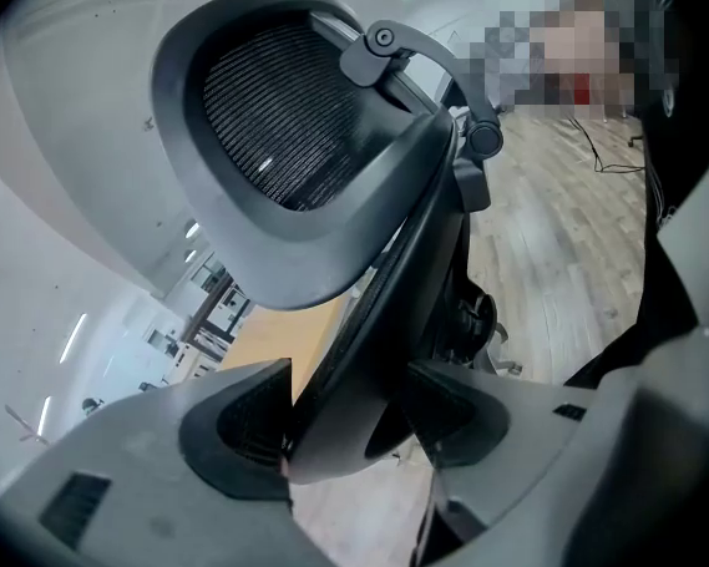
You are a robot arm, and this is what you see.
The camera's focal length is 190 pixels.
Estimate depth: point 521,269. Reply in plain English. 951 mm from the camera.
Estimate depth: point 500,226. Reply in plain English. 1230 mm from the camera.
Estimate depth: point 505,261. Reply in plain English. 1063 mm from the camera.
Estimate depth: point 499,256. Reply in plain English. 1114 mm from the camera.
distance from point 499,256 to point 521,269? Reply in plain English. 198 mm or so.
